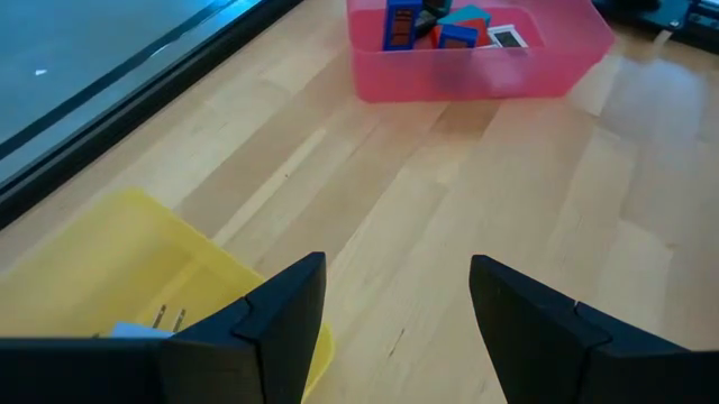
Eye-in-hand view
1. Work out how much the end effector should move sideways and vertically to point at the block at pixel (457, 37). Measure in mm.
right by 79 millimeters / up by 89 millimeters
2. Estimate the distance between the fingertips and the yellow plastic tray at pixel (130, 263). Measure in mm.
257 millimeters
3. find the forward offset of the block at pixel (457, 37) from the fingertips along the gripper's pointing direction
Measure in mm.
284 millimeters
